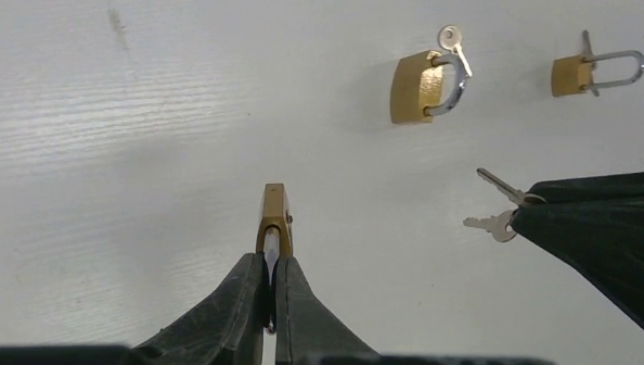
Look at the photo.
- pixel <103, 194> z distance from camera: 29.3 cm.
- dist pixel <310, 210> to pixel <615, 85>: 28.6 cm.
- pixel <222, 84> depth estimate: 31.4 cm.
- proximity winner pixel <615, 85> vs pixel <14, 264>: Pixel <14, 264>.
